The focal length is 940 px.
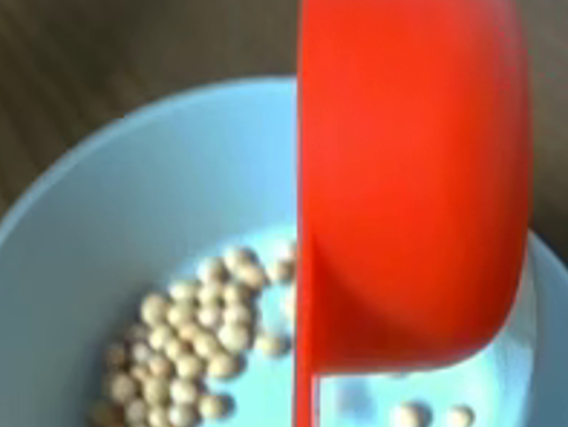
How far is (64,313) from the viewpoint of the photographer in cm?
21.6

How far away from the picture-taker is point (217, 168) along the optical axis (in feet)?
0.733

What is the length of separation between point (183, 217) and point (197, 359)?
0.035 m

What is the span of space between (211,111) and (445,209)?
0.103m

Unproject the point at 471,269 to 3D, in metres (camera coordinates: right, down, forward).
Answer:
(0.025, 0.007, 0.122)

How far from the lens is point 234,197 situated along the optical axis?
22.9cm

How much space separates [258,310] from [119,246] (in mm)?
36

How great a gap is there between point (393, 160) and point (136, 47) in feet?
0.825

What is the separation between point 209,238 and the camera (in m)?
0.234

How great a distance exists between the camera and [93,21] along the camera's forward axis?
37.0cm

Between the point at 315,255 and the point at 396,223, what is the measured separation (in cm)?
1.1

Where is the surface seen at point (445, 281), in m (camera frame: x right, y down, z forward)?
(0.021, 0.009, 0.122)

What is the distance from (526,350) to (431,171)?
2.39 inches

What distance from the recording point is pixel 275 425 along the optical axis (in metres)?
0.209

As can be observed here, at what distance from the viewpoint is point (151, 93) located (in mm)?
340

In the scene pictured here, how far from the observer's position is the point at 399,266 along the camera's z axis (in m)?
0.120

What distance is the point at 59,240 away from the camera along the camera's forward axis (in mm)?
213

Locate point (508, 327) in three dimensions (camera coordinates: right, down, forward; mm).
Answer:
(44, 22, 179)
